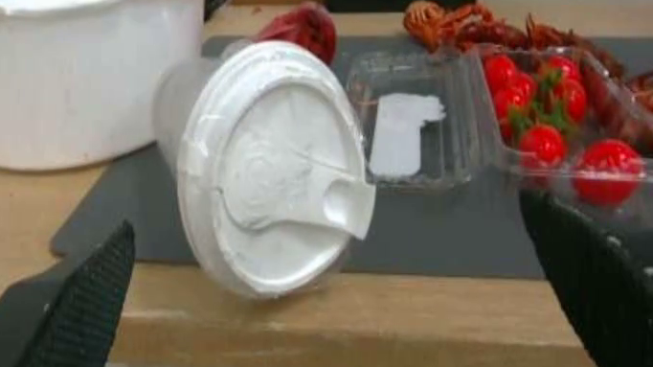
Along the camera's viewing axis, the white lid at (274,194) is 19.8 centimeters out.
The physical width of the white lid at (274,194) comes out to 8.2 centimeters.
